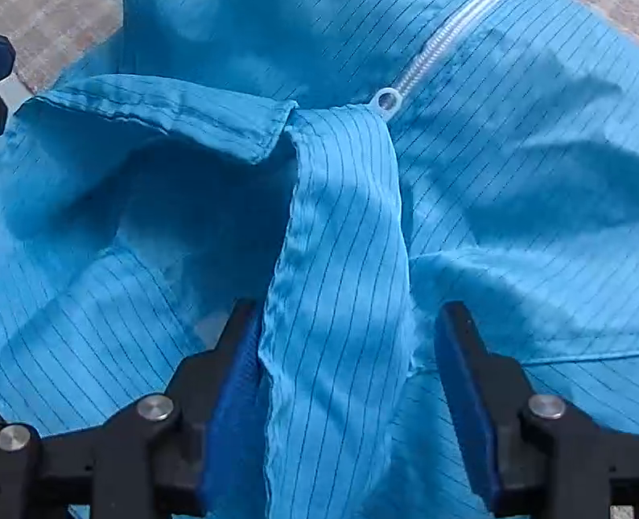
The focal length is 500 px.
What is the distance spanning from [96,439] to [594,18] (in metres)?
0.220

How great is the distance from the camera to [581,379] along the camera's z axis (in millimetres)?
137

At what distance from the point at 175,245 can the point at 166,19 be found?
9.5 centimetres

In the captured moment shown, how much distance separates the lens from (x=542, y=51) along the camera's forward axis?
15.6 cm

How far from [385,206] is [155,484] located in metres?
0.087

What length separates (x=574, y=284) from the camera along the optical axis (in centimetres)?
14.7

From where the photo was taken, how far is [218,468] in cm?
7.9

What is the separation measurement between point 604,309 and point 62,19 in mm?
334

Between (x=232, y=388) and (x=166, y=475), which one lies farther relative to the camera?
(x=232, y=388)

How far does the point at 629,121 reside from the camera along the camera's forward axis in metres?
0.149

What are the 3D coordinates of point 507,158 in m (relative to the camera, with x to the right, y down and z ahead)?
(0.064, -0.033, 0.159)

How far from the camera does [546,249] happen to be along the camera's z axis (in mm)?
157

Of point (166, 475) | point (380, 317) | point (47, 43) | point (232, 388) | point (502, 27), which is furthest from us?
point (47, 43)

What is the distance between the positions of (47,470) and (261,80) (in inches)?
6.17

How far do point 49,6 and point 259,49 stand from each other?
204mm

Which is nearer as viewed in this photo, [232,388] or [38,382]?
[232,388]

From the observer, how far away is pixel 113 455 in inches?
2.77

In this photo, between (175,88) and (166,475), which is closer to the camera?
(166,475)

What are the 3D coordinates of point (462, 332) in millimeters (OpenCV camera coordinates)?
(31, 17, 107)

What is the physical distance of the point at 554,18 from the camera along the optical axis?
16.3 cm

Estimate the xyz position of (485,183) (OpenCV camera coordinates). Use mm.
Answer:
(56, -25, 162)

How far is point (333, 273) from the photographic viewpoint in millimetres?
121

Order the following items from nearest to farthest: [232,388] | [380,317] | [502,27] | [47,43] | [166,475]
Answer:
[166,475] < [232,388] < [380,317] < [502,27] < [47,43]
